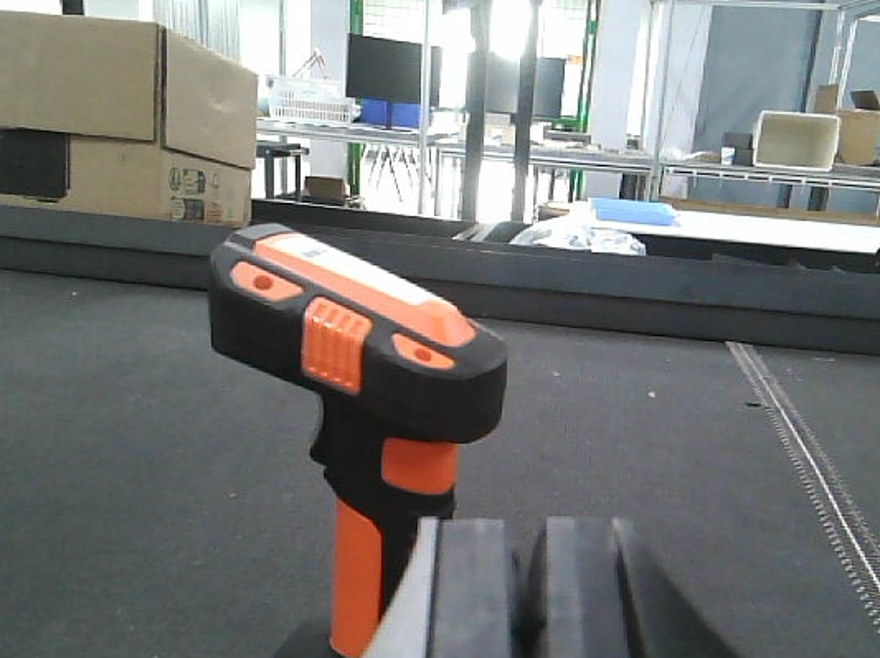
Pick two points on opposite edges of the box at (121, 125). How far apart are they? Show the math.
Physical span ≈ 21.6 cm
Endpoints: (115, 213), (130, 23)
Apparent span = √((130 − 115)² + (213 − 23)²) = 191 px
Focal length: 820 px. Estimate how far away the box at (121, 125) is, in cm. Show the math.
Distance = focal length × physical span ÷ apparent span = 820 × 21.6 ÷ 191 = 92.7 cm
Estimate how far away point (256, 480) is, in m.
0.52
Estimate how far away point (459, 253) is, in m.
0.94
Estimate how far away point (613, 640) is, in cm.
9.4
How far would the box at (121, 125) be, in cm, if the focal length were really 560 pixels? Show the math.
Distance = focal length × physical span ÷ apparent span = 560 × 21.6 ÷ 191 = 63.3 cm
